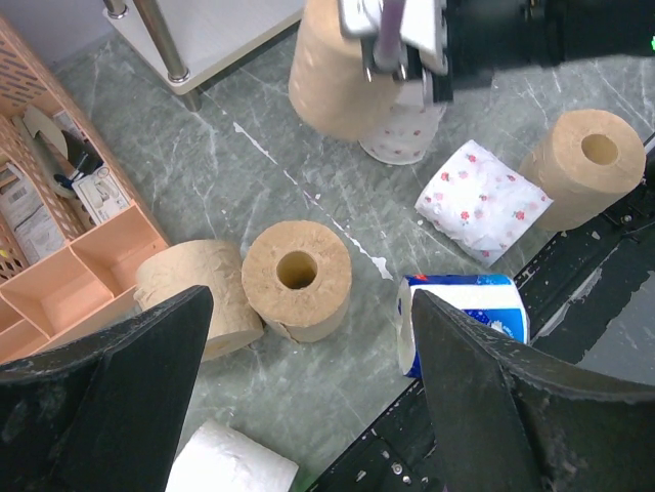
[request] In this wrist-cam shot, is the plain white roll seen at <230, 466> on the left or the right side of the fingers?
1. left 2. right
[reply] 1. left
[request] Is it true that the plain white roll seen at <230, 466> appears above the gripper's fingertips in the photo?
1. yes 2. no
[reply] 2. no
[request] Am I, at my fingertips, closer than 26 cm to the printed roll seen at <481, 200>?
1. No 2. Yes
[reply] 1. No
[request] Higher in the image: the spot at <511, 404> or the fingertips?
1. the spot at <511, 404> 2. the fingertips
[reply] 2. the fingertips
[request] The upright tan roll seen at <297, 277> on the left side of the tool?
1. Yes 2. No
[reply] 1. Yes
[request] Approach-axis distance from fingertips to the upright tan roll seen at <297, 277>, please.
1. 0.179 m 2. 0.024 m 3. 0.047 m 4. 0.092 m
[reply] 1. 0.179 m
